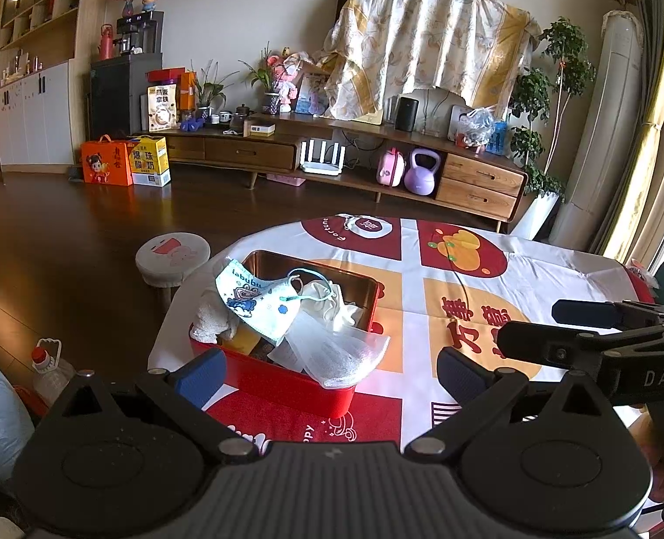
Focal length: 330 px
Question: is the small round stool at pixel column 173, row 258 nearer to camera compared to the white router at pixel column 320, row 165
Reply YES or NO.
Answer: YES

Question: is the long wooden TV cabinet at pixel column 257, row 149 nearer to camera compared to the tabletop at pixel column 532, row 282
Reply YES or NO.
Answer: NO

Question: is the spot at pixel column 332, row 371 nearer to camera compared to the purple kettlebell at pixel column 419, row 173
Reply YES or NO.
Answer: YES

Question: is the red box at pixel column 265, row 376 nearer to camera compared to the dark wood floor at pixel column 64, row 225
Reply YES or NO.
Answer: YES

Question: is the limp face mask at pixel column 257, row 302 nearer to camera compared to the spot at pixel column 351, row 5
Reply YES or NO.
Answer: YES

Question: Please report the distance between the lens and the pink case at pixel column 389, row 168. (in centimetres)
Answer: The z-distance from the camera to the pink case at pixel column 389, row 168 is 177 centimetres.

